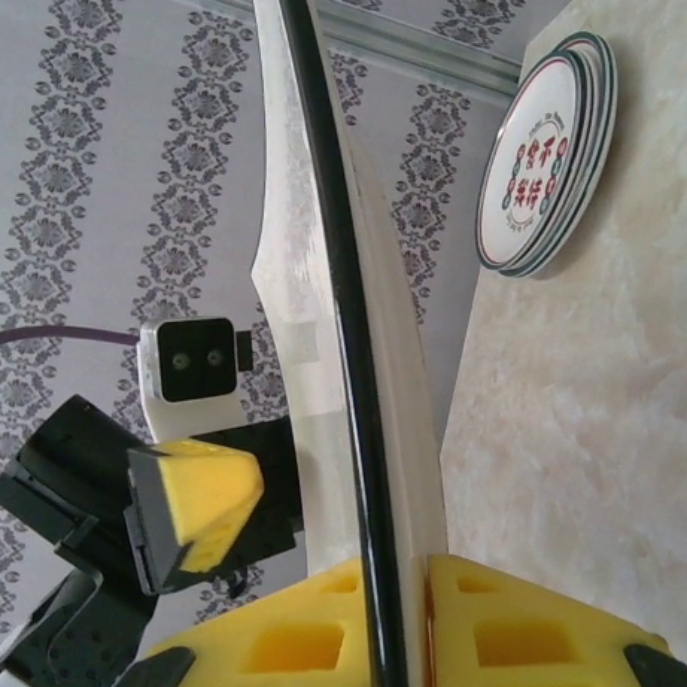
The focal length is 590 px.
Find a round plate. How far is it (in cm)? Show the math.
Position in the image: (538, 142)
Opposite edges: (497, 267), (568, 52)
Apparent span = √((568 - 497)² + (267 - 52)²) = 226 px
Real span ≈ 17.5 cm
Depth = focal length · real span / apparent span = 590 · 17.5 / 226 = 45.7 cm
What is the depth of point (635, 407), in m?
0.354
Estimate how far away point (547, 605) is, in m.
0.073
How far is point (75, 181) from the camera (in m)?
0.632
